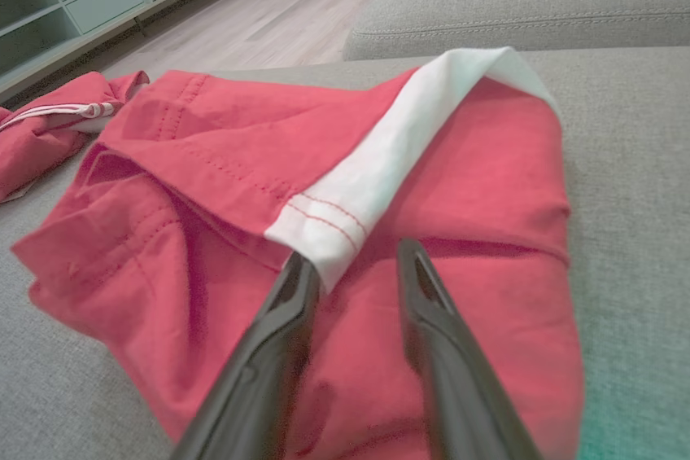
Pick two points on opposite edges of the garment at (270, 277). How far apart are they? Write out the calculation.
True size ≈ 15.5 cm
Edge pixels: (31, 296), (567, 255)
Size in pixels = √((567 - 31)² + (296 - 255)²) = 538 px
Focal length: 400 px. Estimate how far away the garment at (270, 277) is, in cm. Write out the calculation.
Depth = focal length × true size / size in pixels = 400 × 15.5 / 538 = 11.5 cm
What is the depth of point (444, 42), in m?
0.439
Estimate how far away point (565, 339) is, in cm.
9.1
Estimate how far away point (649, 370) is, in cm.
10.0
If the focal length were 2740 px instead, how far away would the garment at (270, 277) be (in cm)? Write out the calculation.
Depth = focal length × true size / size in pixels = 2740 × 15.5 / 538 = 78.9 cm
